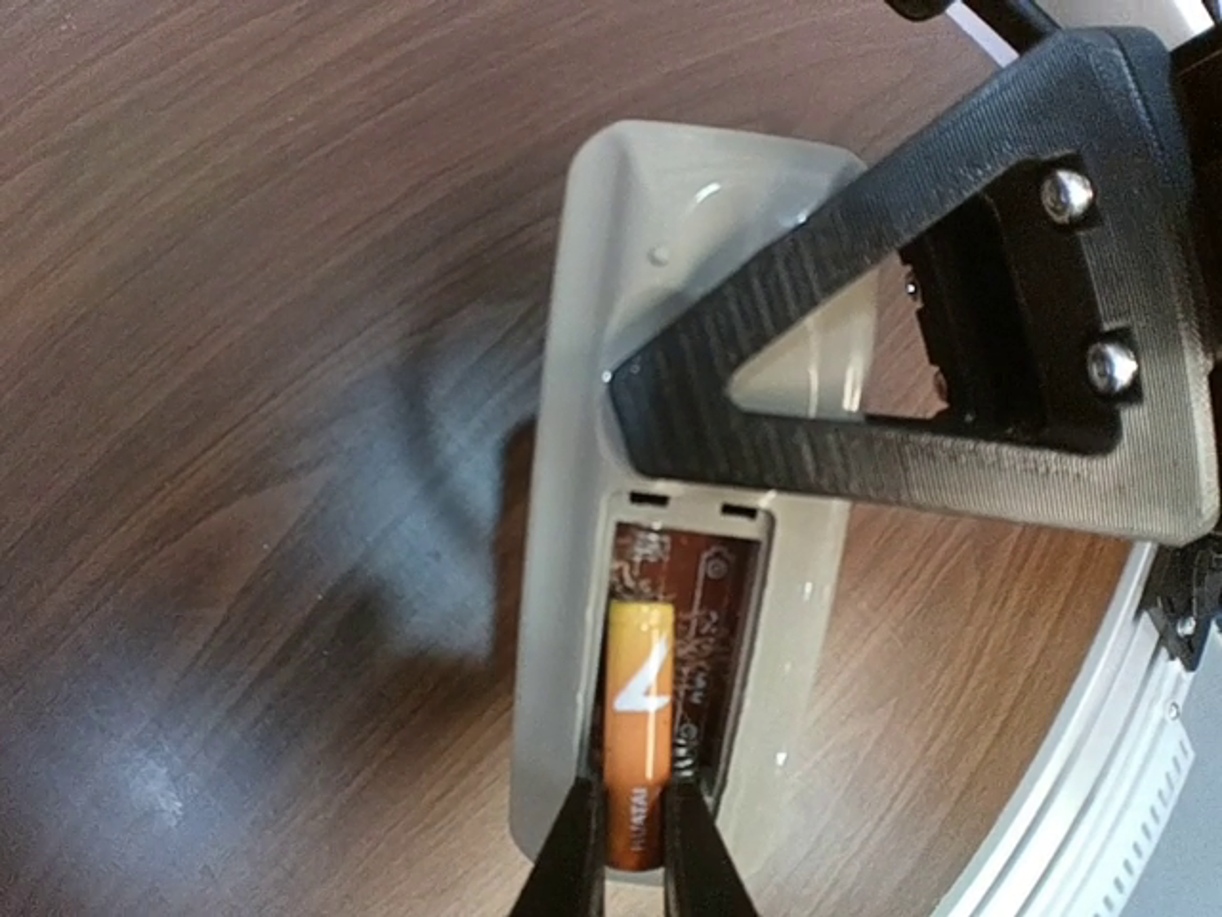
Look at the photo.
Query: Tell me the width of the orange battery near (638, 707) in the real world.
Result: The orange battery near (638, 707): about 1 cm.
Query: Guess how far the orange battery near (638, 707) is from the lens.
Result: Estimated at 9 cm.
